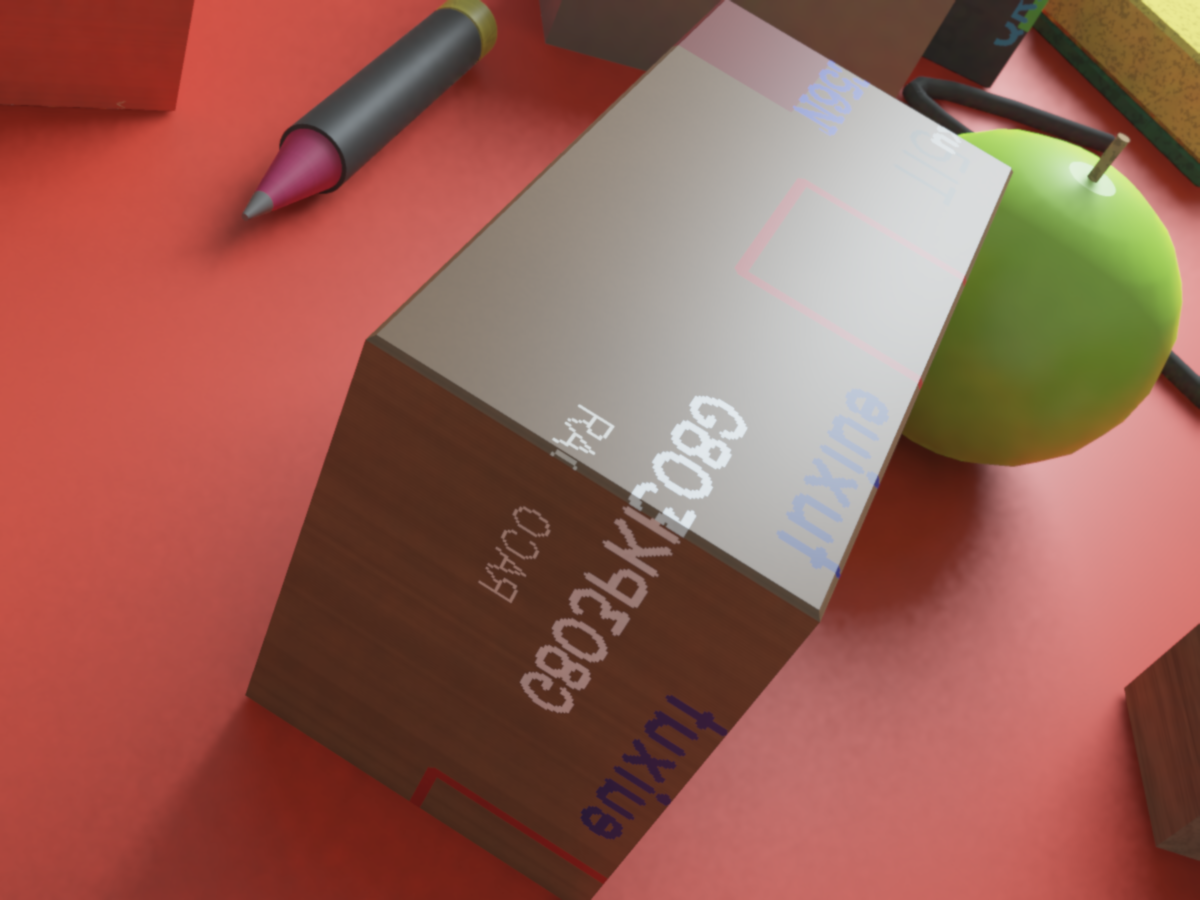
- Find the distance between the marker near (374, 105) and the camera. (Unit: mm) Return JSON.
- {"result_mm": 291}
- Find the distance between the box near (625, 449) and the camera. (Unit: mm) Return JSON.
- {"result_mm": 156}
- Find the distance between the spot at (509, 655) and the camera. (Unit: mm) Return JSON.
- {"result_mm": 175}
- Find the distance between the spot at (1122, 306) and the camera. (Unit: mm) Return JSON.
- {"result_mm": 263}
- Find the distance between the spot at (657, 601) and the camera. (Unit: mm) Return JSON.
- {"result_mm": 158}
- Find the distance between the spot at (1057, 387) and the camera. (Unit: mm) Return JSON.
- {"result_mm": 265}
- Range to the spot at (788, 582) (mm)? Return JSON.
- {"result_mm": 151}
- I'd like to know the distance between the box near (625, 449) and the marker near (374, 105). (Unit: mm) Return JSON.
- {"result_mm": 162}
